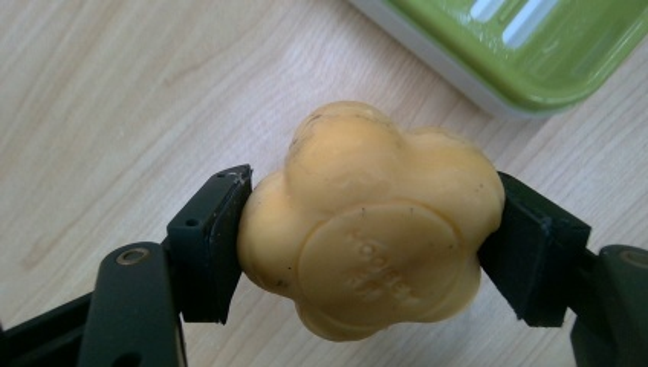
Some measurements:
Estimate the distance from the camera to the surface at <353, 161>. (Unit: centimetres) A rough figure will do. Don't use digits.
Six centimetres.
Estimate the distance from the camera to the surface at <286, 136>. (Unit: centimetres) A rough figure will do. Don't use digits.
Fifteen centimetres.
Estimate the distance from the camera to the surface at <605, 242>. (Unit: centimetres) A rough figure will do. Don't use digits.
Fifteen centimetres.
